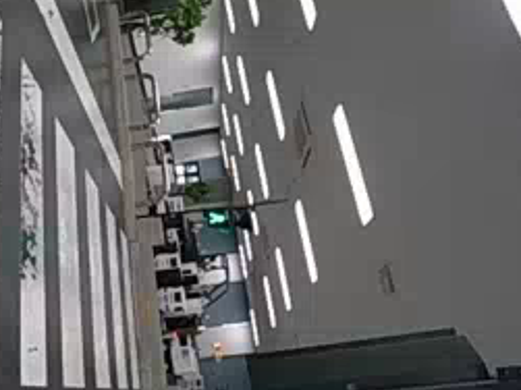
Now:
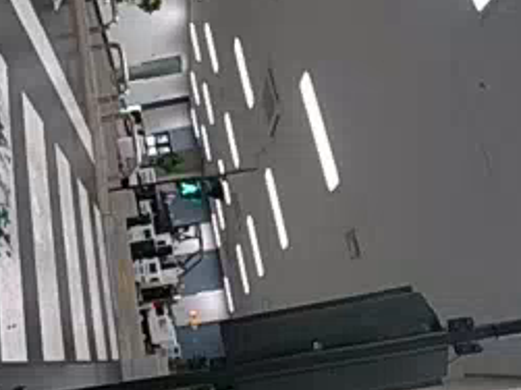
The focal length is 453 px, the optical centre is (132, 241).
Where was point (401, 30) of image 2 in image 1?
[441, 63]
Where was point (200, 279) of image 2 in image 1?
[225, 310]
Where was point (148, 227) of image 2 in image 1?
[174, 255]
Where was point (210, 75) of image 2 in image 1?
[241, 107]
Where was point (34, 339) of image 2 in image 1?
[54, 364]
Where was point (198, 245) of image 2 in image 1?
[224, 276]
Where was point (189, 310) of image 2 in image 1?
[214, 341]
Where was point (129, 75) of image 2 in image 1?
[161, 105]
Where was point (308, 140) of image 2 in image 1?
[340, 172]
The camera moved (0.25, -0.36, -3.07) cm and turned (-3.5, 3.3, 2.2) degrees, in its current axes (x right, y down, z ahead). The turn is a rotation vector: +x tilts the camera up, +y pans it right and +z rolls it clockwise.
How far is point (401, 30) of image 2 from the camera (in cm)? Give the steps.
In image 1: (441, 63)
Lens distortion: small
Corrected for the turn = (441, 63) rotated by (3.5, -3.3, -2.2) degrees = (404, 26)
Disparity in y = 26 - 30 = -4 px, too small to triangulate
Depth ≈ 278.3 cm
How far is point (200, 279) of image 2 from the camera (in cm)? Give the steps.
In image 1: (225, 310)
Lens distortion: small
Corrected for the turn = (225, 310) rotated by (3.5, -3.3, -2.2) degrees = (200, 278)
Disparity in y = 278 - 279 = -1 px, too small to triangulate
Depth ≈ 654.0 cm
